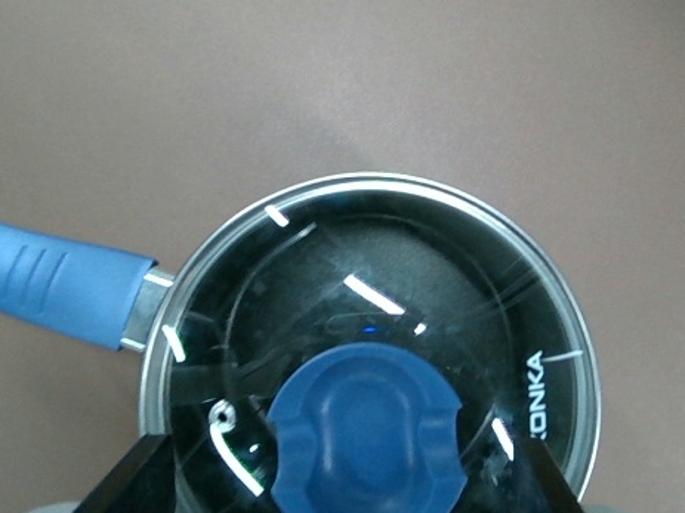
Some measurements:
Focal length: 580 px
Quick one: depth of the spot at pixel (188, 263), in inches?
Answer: 8.8 inches
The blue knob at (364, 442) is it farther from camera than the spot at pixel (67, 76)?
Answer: no
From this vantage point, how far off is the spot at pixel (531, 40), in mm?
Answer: 293 millimeters
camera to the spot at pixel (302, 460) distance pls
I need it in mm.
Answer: 170 millimeters
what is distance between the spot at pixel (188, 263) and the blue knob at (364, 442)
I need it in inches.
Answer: 3.9 inches
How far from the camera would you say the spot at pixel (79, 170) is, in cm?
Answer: 30.7 centimeters
